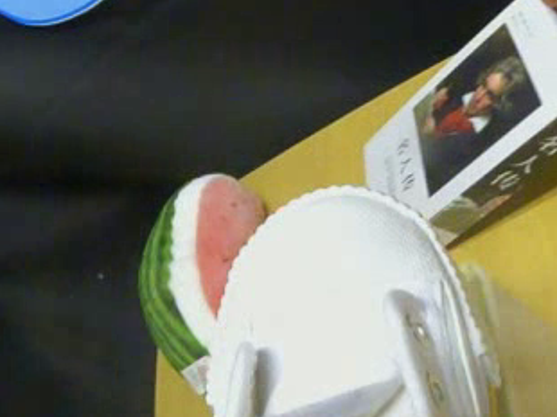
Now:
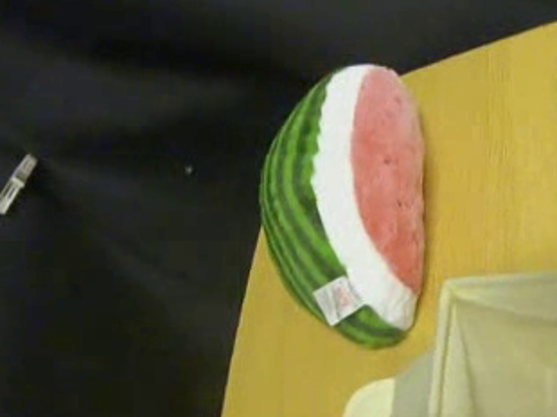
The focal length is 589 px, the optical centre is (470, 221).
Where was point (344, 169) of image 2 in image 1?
[192, 271]
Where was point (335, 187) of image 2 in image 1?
[188, 287]
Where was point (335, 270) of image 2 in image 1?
[199, 352]
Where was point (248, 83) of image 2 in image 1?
[123, 196]
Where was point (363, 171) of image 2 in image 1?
[207, 271]
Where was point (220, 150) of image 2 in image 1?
[117, 253]
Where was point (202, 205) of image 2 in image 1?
[113, 304]
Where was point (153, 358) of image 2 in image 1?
out of view
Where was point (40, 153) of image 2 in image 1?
out of view
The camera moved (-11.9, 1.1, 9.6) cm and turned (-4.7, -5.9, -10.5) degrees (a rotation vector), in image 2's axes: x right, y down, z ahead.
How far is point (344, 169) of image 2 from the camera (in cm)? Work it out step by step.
In image 1: (192, 271)
Lens distortion: too large to triangulate
Estimated depth ≈ 46.4 cm
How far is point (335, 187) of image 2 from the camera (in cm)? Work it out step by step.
In image 1: (188, 287)
Lens distortion: too large to triangulate
Estimated depth ≈ 45.8 cm
